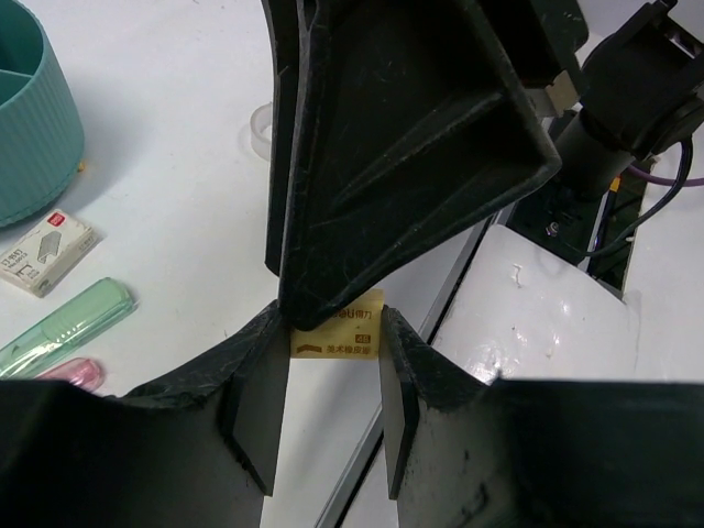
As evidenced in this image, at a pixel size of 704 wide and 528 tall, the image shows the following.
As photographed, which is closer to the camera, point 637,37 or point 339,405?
point 339,405

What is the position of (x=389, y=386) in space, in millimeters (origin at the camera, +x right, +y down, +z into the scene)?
(9, 28, 104)

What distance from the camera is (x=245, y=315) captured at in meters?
0.291

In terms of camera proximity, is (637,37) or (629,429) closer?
(629,429)

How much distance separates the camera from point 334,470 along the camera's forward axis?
0.254 metres

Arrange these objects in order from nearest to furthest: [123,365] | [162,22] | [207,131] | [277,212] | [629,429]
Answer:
[629,429] → [277,212] → [123,365] → [207,131] → [162,22]

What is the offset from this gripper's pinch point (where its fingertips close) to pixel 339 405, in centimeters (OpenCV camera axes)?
(-0.2, 7.0, 12.4)

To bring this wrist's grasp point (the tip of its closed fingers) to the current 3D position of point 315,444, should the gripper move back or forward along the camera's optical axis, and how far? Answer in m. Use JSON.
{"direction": "forward", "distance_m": 0.110}

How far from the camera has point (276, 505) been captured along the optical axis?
0.786ft

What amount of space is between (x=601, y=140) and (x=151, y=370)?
14.81 inches

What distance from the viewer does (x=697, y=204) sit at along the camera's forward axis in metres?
0.447

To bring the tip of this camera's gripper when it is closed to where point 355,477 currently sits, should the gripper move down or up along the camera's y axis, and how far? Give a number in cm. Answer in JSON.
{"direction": "down", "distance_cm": 10.8}

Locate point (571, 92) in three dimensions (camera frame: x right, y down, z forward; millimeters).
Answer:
(53, -43, 104)

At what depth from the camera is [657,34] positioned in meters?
0.289

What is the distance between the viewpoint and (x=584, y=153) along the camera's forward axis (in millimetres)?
365

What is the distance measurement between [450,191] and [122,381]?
233 millimetres

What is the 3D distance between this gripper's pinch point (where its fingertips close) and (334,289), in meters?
0.033

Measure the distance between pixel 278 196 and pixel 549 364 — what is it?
0.840ft

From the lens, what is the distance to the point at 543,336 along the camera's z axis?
12.79 inches

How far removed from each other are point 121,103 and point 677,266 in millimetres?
517

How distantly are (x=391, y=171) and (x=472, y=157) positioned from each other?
0.023 m

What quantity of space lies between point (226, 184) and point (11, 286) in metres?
0.157

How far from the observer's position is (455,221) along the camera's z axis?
113mm

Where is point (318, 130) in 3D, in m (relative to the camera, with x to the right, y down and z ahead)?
(-0.008, -0.032, 0.099)

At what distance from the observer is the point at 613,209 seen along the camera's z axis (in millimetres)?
417

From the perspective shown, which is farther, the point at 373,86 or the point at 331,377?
the point at 331,377

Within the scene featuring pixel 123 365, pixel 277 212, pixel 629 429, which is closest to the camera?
pixel 629 429
